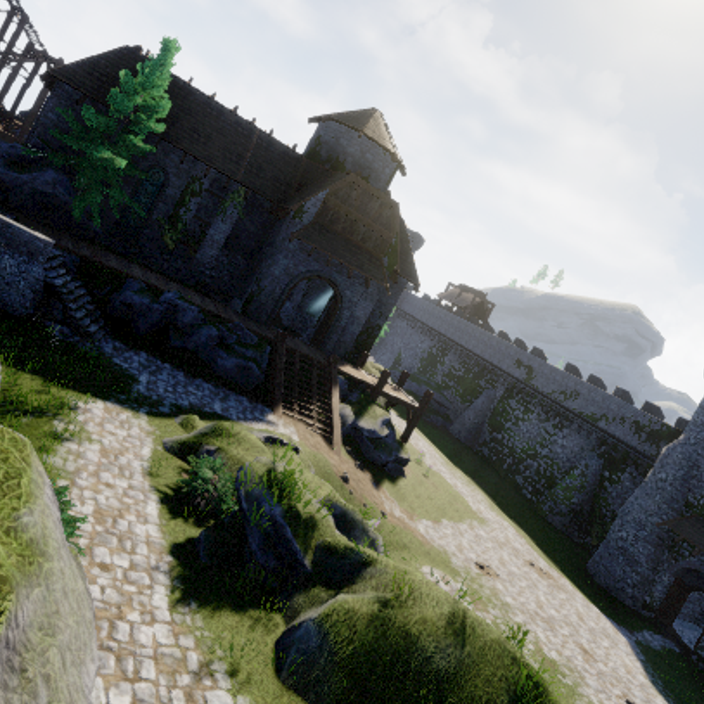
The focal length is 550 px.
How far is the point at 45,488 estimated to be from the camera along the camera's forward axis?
2662mm

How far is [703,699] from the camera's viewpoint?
25.8 metres

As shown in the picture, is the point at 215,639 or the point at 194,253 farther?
the point at 194,253

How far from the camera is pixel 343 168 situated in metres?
30.8

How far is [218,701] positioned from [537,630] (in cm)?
1801

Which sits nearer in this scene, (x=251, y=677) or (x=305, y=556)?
(x=251, y=677)

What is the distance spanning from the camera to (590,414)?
140 ft

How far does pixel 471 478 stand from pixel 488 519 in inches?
290

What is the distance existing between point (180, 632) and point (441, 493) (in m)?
25.3

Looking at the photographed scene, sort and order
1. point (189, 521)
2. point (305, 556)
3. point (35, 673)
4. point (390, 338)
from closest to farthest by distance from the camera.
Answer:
point (35, 673) → point (305, 556) → point (189, 521) → point (390, 338)

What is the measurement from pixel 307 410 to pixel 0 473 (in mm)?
23170

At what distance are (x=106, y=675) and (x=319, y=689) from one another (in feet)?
10.4

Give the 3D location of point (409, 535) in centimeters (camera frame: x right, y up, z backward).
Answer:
(241, -752, -2402)

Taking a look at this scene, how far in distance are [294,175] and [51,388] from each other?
19.2 meters

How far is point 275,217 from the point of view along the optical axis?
2999 centimetres

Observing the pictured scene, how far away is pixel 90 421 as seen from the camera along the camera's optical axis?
14.4 meters

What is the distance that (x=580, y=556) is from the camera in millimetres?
36619

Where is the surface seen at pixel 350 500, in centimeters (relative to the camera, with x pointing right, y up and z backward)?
(-5, -559, -2203)

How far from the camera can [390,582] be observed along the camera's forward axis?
11.3 metres

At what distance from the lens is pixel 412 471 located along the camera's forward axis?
32439mm

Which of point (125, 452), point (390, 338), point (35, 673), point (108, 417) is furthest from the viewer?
point (390, 338)

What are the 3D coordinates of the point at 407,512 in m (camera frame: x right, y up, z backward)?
(2.61, -7.36, -26.79)
